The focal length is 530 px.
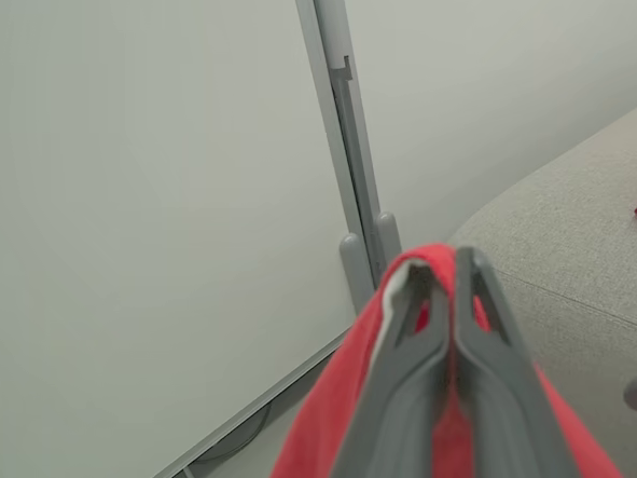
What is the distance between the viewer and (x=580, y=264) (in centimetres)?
45.8

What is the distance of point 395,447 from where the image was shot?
0.064 metres

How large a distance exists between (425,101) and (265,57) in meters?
0.295

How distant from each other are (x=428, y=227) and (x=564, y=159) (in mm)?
332

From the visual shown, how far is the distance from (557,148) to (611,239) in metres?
0.766

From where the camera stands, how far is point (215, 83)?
665 millimetres

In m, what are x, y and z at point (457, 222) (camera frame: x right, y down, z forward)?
(0.269, -0.032, 1.005)

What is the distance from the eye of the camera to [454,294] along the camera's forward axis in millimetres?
85

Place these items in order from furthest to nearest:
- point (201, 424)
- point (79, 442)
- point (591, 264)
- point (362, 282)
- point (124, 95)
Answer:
point (362, 282) > point (201, 424) > point (79, 442) > point (124, 95) > point (591, 264)

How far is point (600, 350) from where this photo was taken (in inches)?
16.30

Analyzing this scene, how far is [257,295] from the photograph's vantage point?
77.7cm

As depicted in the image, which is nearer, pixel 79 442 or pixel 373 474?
pixel 373 474

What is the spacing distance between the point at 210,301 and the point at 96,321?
13.1 centimetres

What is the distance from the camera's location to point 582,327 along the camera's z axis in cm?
42.9

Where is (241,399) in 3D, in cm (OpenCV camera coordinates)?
(-10.4, 23.1, 81.0)

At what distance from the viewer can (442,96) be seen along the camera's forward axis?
88.4 cm

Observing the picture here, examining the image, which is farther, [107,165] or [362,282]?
[362,282]

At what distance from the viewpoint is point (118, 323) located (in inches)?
26.60

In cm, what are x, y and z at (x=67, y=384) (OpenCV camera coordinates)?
(-26.7, 16.0, 66.1)

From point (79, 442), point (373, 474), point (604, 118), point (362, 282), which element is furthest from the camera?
point (604, 118)

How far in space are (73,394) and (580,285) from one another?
0.564m

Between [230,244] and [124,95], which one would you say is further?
[230,244]

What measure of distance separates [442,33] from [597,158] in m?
0.361
